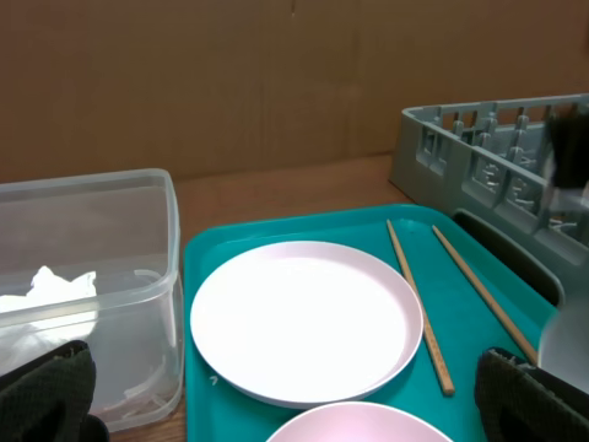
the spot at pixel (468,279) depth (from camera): 15.3 in
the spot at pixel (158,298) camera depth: 8.6 in
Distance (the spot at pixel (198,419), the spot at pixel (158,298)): 3.7 in
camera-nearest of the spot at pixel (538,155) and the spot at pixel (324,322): the spot at pixel (324,322)
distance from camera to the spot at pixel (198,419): 10.0 in
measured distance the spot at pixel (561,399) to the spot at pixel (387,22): 24.1 in
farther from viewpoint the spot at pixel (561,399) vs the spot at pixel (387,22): the spot at pixel (387,22)
